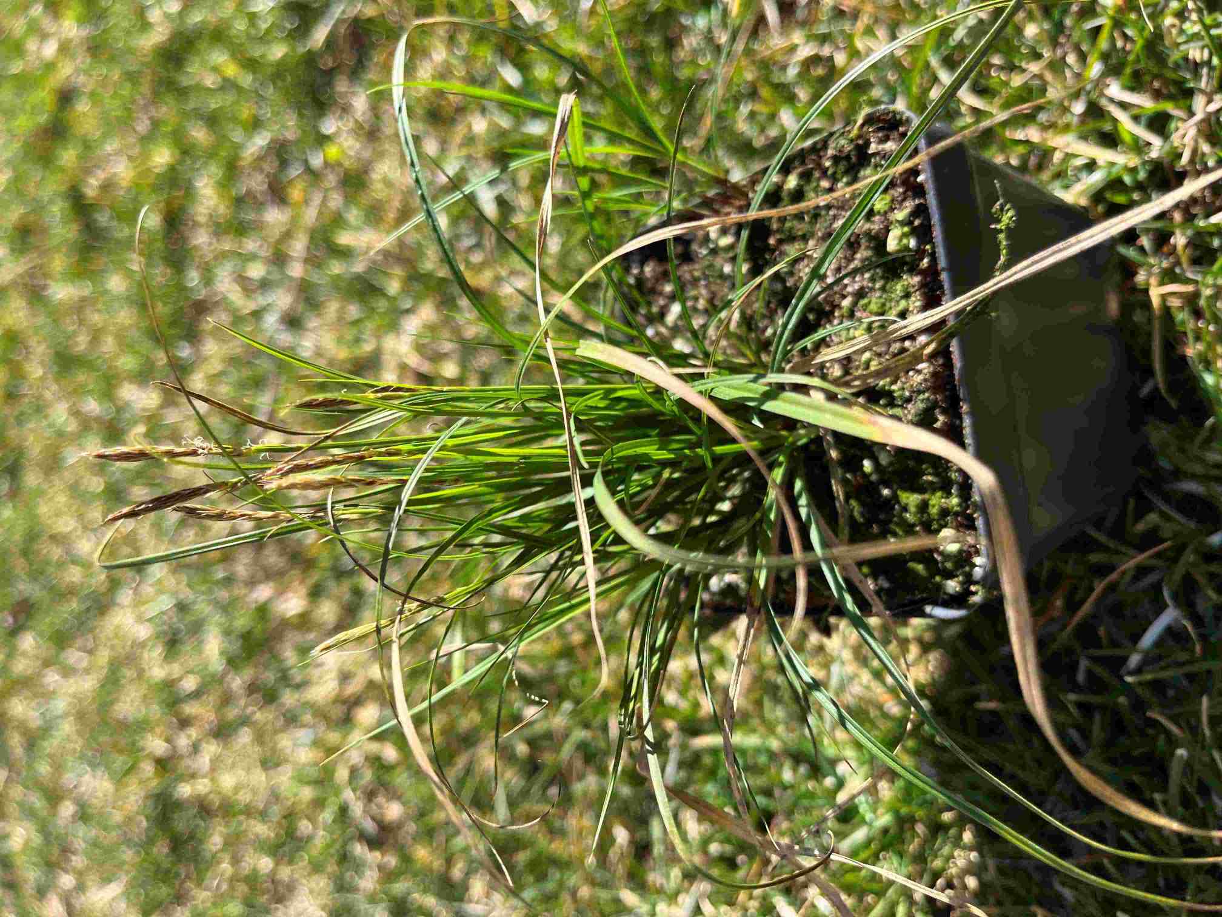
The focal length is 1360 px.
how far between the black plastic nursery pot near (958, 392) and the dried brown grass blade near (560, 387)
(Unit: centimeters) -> 8.3
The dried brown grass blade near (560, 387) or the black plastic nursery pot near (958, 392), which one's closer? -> dried brown grass blade
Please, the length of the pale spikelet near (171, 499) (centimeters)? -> 2.5
